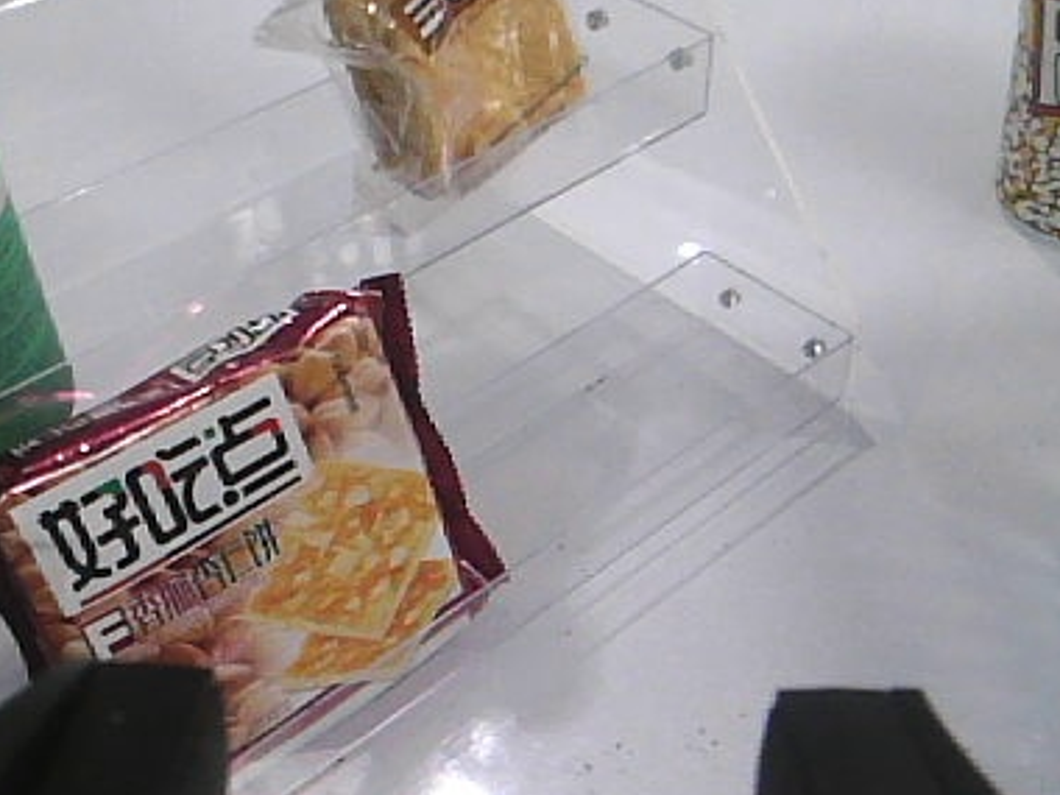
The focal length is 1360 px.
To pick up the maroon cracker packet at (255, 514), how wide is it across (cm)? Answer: about 13.6 cm
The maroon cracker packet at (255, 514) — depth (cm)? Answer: about 38.6 cm
